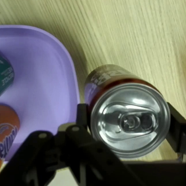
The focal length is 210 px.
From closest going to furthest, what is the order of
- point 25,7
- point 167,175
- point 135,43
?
point 167,175, point 25,7, point 135,43

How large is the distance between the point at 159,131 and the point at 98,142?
5.7 cm

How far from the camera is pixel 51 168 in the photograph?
0.379 ft

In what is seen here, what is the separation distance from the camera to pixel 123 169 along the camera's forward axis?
8.3 cm

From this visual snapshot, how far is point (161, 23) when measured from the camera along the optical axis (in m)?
0.279

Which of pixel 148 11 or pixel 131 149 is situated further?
pixel 148 11

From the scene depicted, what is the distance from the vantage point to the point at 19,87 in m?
0.287

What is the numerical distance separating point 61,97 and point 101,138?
0.545 feet

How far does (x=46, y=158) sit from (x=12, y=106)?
0.681 feet

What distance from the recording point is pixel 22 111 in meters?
0.298

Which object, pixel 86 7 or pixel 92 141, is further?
pixel 86 7

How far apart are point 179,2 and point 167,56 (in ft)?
0.225

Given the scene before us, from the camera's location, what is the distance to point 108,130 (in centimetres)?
14.0

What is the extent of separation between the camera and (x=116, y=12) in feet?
0.887

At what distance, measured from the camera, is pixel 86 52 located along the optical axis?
28.3 cm

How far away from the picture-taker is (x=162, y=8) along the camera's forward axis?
0.273 meters

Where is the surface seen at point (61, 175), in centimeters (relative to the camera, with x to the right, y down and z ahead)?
(-5.0, 13.2, 33.2)

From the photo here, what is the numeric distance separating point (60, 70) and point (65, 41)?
0.130ft

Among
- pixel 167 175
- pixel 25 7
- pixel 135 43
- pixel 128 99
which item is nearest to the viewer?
pixel 167 175

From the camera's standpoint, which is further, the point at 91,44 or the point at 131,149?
the point at 91,44

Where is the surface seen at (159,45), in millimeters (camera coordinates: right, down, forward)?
(90, -64, 288)

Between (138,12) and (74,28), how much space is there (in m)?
0.084

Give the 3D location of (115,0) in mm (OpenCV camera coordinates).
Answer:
(28, -115, 265)
